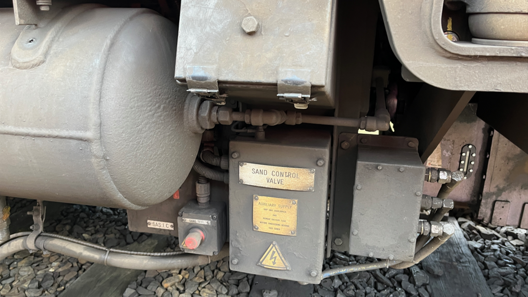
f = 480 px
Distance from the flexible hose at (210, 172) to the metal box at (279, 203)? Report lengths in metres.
0.195

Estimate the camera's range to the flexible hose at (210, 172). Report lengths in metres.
1.058

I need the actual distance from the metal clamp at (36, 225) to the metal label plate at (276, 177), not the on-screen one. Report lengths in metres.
0.612

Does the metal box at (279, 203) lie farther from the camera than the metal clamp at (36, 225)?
no

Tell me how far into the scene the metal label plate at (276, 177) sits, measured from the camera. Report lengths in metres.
0.926

